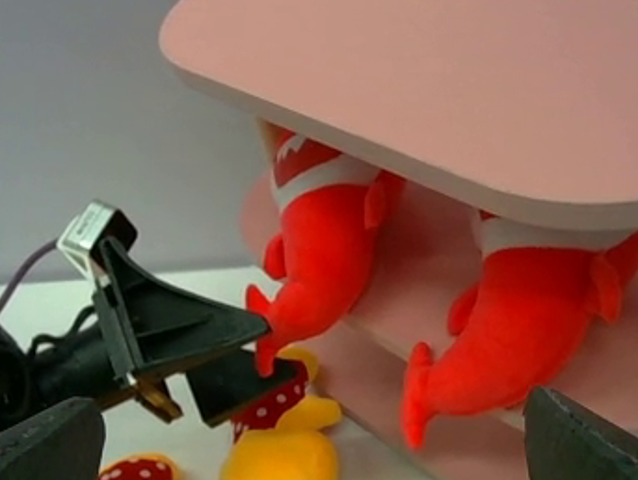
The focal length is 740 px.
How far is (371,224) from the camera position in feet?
1.595

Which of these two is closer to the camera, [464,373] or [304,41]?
[464,373]

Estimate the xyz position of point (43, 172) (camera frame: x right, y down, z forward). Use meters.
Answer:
(-0.300, -0.073, 0.818)

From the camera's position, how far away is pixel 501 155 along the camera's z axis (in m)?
0.320

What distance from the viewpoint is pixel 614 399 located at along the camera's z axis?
40.2 centimetres

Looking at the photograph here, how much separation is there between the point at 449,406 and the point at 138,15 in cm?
46.1

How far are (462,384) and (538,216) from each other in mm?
136

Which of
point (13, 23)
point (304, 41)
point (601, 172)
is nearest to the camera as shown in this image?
point (601, 172)

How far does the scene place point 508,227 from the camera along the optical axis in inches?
16.24

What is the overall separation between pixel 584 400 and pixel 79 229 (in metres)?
0.351

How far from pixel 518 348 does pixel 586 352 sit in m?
0.067

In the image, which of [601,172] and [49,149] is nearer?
[601,172]

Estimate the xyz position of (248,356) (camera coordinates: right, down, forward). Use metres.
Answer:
(-0.051, 0.085, 0.531)

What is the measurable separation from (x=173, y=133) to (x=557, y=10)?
0.449 metres

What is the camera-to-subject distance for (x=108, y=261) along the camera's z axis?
0.466m

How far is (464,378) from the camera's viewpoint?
1.324 feet

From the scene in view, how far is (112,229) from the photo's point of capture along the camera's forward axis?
528mm

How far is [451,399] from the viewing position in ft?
1.340

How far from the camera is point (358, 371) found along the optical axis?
0.673m

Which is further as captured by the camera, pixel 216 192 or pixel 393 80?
pixel 216 192

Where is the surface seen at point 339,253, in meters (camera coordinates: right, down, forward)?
(0.014, 0.010, 0.486)

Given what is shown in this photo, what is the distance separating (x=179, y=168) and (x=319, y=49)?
0.387 meters

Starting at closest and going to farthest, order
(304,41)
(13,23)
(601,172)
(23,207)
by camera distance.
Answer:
(601,172)
(304,41)
(13,23)
(23,207)
